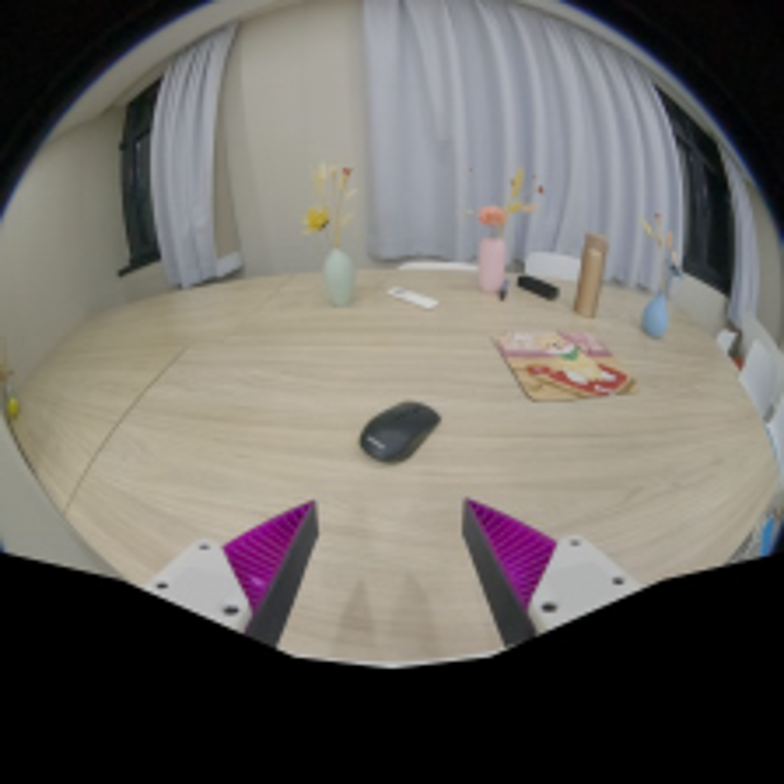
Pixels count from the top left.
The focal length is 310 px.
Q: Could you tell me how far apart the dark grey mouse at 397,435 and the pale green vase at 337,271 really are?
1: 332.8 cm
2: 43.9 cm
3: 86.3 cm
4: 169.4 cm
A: 2: 43.9 cm
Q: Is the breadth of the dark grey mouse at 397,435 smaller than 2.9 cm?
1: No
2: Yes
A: 1: No
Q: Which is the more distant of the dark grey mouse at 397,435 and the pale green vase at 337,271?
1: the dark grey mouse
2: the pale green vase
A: 2: the pale green vase
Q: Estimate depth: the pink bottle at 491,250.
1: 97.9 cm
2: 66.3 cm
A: 2: 66.3 cm
